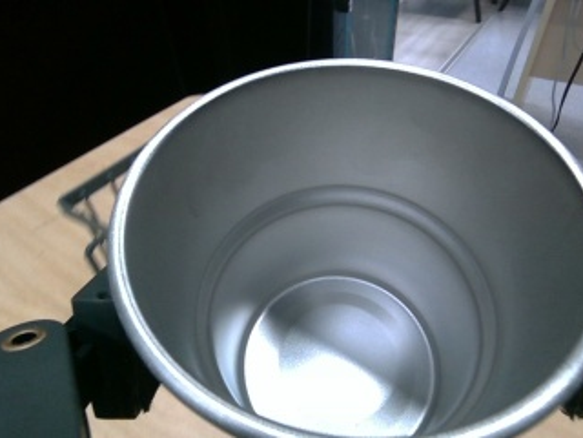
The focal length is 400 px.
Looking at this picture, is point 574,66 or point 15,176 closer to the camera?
point 15,176

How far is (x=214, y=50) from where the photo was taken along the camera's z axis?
125.9 cm

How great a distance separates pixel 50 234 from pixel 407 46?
240.6cm

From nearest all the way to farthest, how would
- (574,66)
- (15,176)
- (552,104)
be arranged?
(15,176)
(574,66)
(552,104)

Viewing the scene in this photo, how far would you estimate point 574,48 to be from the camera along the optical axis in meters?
1.189

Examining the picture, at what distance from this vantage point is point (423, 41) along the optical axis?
2.384 meters

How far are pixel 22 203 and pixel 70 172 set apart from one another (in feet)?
0.193

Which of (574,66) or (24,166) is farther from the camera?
(574,66)

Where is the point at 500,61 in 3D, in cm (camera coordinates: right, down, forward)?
(113.8, -86.0, 210.1)

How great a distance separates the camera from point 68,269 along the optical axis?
1.107 ft

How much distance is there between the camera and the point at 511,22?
2.542 m

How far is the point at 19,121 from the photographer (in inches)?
37.90

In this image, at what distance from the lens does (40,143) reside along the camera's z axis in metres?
1.021

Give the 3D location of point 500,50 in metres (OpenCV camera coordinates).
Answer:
(1.199, -0.969, 2.213)

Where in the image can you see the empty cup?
(359, 265)

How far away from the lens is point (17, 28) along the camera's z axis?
0.893m

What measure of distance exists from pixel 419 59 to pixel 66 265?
226.2 cm

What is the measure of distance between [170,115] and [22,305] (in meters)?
0.303
